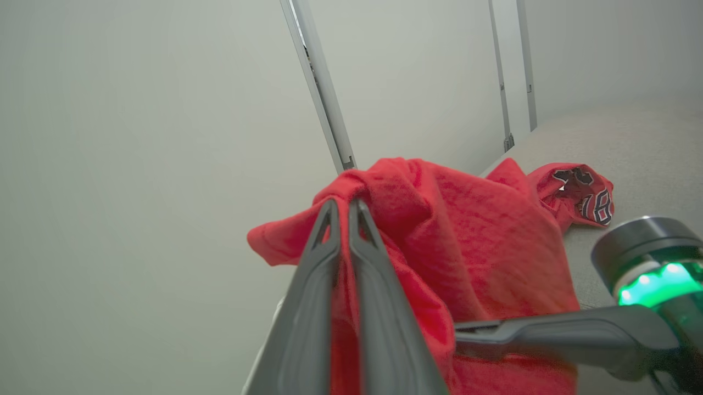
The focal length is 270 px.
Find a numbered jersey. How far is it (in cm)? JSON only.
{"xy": [581, 194], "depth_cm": 41.0}
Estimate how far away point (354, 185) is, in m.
0.101
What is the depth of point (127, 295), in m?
0.473
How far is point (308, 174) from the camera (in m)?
0.700
